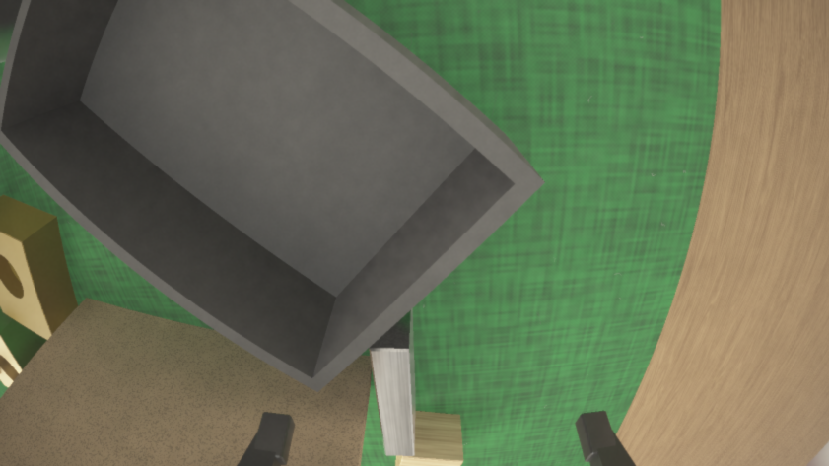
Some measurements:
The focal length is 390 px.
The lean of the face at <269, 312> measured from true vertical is 0°.
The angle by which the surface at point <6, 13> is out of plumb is 1°.
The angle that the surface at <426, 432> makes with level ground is 90°.
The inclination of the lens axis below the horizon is 62°.
